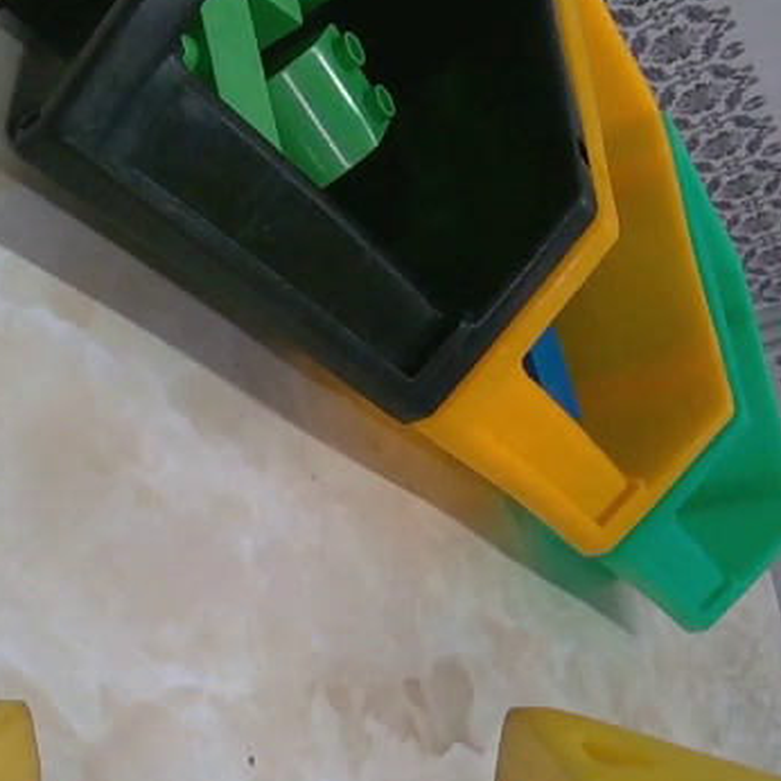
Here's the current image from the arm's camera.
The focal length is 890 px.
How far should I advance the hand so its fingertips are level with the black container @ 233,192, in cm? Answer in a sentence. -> Counting only the direction the gripper points, the black container @ 233,192 is ahead of the jaw tips by 9.7 cm.
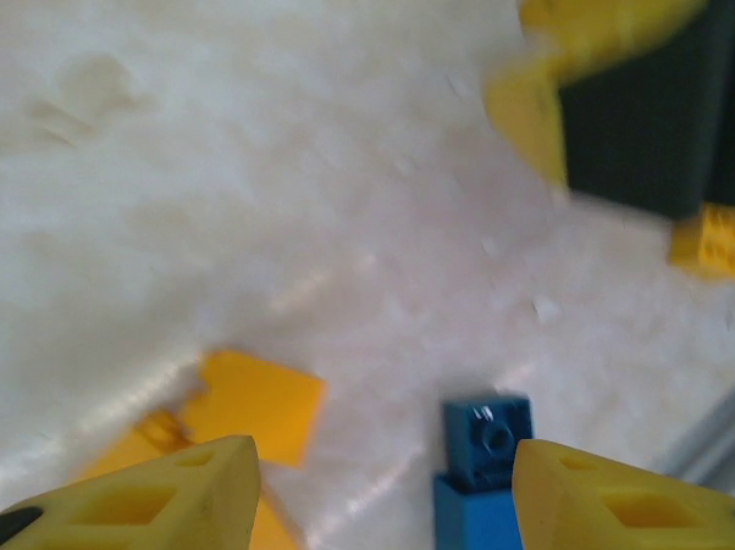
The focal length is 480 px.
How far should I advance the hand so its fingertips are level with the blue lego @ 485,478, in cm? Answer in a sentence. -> Counting only the direction the gripper points, the blue lego @ 485,478 is ahead of the jaw tips by 7.0 cm.
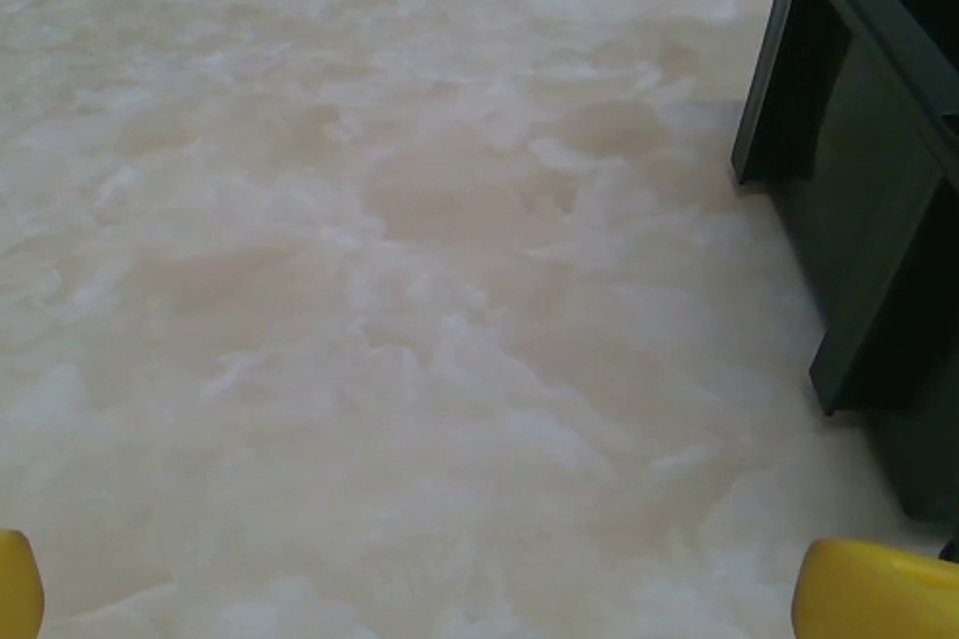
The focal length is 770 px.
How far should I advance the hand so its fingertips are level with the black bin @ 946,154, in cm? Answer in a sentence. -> Counting only the direction the gripper points, the black bin @ 946,154 is ahead of the jaw tips by 5.7 cm.
